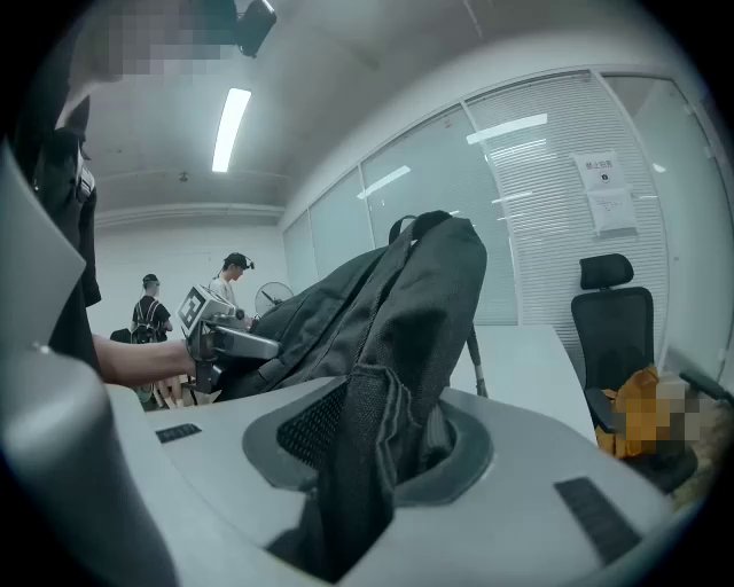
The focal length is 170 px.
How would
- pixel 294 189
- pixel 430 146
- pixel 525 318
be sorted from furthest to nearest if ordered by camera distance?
pixel 294 189, pixel 430 146, pixel 525 318

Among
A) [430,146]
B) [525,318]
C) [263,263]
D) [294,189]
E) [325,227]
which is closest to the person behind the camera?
[525,318]

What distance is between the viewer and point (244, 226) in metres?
2.695

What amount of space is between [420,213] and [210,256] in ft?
10.723

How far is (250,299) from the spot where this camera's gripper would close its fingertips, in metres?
3.250

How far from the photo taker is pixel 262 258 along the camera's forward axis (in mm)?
2836

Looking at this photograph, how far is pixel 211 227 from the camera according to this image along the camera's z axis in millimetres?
2345

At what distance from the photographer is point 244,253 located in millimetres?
2673

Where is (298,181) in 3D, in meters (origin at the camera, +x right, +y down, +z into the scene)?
(-1.078, -1.727, 2.344)

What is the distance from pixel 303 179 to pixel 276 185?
101.8 cm

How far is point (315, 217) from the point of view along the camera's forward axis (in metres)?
2.175

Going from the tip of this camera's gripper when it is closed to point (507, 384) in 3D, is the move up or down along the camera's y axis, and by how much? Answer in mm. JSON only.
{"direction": "down", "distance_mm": 333}

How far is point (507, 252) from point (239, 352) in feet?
4.117

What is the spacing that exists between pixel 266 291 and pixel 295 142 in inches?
94.57

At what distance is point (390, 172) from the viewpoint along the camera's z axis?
1318mm

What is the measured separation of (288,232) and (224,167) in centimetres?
146.5

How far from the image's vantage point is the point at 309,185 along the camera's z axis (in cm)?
216.3

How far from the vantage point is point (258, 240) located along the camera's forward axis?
282.5 cm

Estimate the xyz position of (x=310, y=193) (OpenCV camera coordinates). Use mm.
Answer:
(-799, -1375, 2159)

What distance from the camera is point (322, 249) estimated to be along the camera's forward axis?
2.149m

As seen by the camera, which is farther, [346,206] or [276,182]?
[276,182]

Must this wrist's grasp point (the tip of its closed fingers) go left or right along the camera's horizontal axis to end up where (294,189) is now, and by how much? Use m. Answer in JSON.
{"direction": "left", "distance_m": 1.196}

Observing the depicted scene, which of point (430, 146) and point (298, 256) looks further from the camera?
point (298, 256)

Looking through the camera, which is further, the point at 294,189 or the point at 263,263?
the point at 263,263

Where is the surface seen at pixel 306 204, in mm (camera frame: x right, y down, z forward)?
(-870, -1249, 2253)

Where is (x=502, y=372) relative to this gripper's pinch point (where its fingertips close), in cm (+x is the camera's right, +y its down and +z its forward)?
(56.5, 27.8, 46.5)

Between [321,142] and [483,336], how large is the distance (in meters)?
2.731
